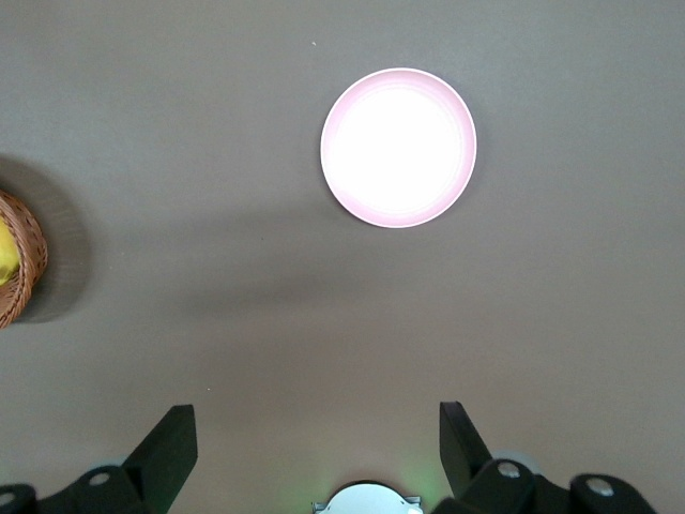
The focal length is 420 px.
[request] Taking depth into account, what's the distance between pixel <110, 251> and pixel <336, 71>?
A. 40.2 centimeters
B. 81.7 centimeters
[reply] A. 40.2 centimeters
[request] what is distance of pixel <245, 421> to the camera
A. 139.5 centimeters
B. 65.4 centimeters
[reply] B. 65.4 centimeters
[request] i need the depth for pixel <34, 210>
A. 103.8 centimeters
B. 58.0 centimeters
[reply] B. 58.0 centimeters
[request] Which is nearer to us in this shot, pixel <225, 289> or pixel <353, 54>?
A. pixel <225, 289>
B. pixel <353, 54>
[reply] B. pixel <353, 54>
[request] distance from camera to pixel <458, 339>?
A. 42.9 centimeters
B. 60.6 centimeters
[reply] B. 60.6 centimeters
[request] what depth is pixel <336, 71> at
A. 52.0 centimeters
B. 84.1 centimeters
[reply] A. 52.0 centimeters
